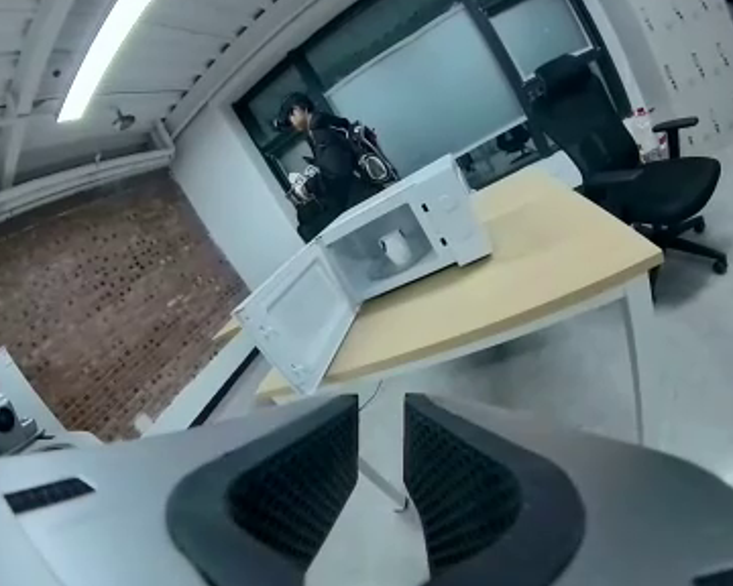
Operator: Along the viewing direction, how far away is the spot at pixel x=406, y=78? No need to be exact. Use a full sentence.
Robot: Judging by eye, the spot at pixel x=406, y=78 is 2596mm from the camera.
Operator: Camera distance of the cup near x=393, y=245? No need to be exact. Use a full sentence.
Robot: Looking through the camera, the cup near x=393, y=245 is about 930mm away.
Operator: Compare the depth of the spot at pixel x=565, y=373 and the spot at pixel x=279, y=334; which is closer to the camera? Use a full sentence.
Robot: Of the spot at pixel x=565, y=373 and the spot at pixel x=279, y=334, the shallower in depth is the spot at pixel x=279, y=334.
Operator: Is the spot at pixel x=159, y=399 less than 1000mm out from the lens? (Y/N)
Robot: N
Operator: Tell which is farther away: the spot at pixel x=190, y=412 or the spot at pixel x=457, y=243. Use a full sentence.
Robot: As for the spot at pixel x=190, y=412 and the spot at pixel x=457, y=243, the farther away is the spot at pixel x=190, y=412.
